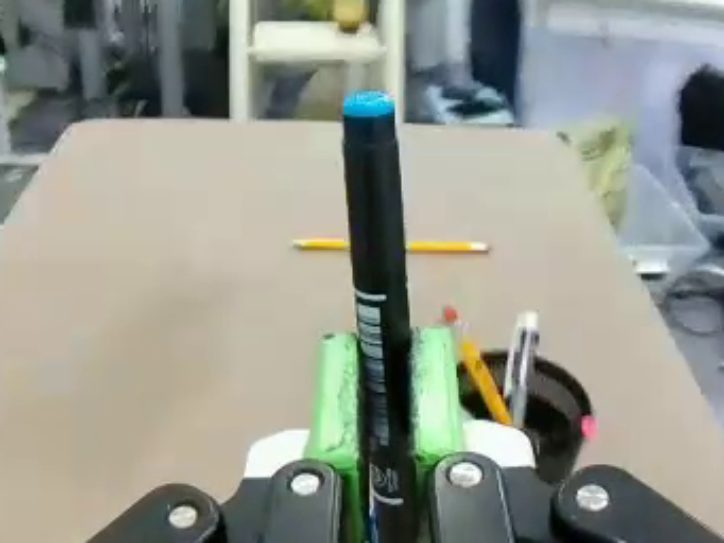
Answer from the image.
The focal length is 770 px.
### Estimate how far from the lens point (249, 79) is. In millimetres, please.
1756 millimetres

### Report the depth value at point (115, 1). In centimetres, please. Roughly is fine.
228 centimetres

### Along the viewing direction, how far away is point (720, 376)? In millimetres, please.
1859 millimetres

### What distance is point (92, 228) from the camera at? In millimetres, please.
690 millimetres

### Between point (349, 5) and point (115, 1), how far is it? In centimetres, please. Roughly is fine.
92 centimetres

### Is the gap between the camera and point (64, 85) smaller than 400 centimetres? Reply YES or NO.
YES

